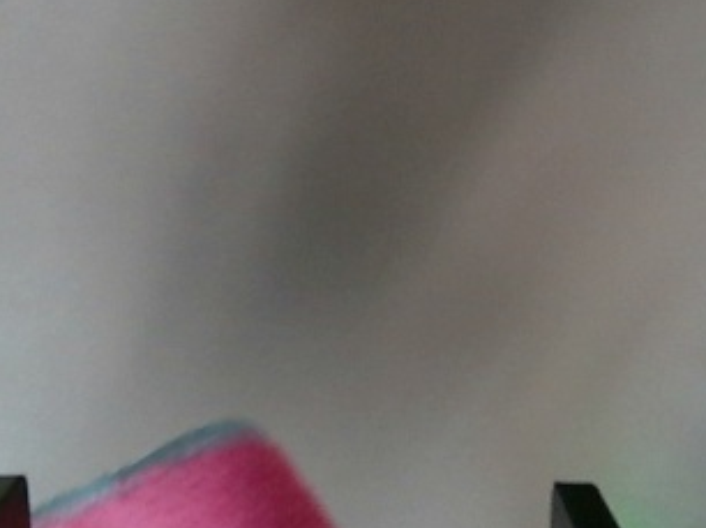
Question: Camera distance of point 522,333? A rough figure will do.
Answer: 56 centimeters

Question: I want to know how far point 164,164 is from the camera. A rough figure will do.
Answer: 46 centimeters

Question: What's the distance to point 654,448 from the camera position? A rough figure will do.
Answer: 65 centimeters

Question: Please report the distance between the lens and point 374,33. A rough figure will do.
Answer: 41 centimeters

